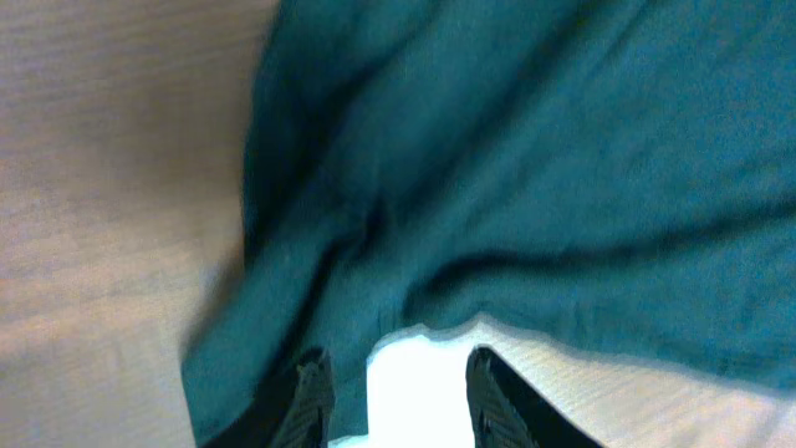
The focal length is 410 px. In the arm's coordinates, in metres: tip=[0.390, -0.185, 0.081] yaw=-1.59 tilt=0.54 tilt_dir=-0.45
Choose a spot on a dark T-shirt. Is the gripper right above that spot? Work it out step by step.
Dark T-shirt: pixel (520, 156)
Spot straight below the gripper: (351, 305)
Gap right in the image ≈ 0.082 m
Gap up in the image ≈ 0.071 m
Image right, in the arm's axes = (cos(yaw), sin(yaw)) = (cos(-1.59), sin(-1.59)) = (-0.019, -1.000)
Image up, in the arm's axes = (-sin(yaw), cos(yaw)) = (1.000, -0.019)
Move = gap right × image right + gap up × image up = 0.082 × (-0.019, -1.000) + 0.071 × (1.000, -0.019) = (0.069, -0.083) m
Goal = tip + move = (0.390, -0.185) + (0.069, -0.083) = (0.459, -0.268) m
Length of the move = √(0.069² + (-0.083)²) = 0.108 m
Lined up (within 0.02 m)? 0.108 ≥ 0.02, so no
